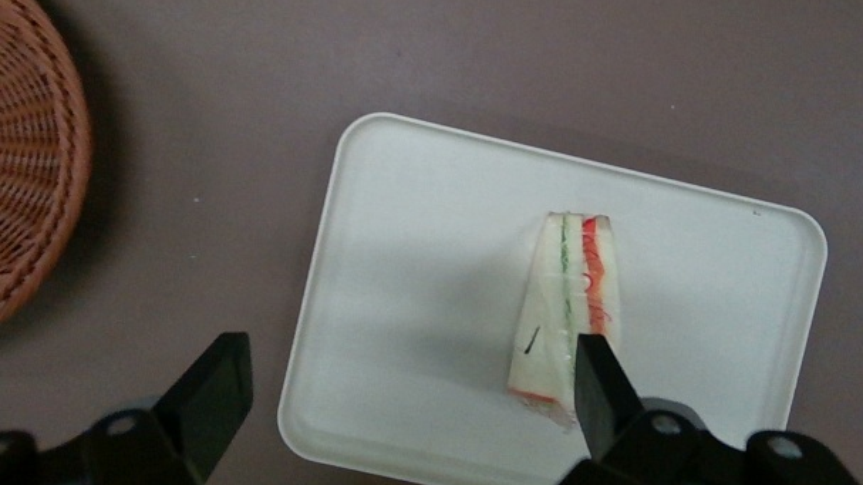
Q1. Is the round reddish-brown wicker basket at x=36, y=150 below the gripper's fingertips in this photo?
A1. no

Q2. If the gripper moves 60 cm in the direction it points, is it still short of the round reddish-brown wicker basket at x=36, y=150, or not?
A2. no

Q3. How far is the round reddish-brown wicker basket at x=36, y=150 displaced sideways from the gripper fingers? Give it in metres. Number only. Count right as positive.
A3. -0.291

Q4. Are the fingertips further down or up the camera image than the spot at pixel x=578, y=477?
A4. up

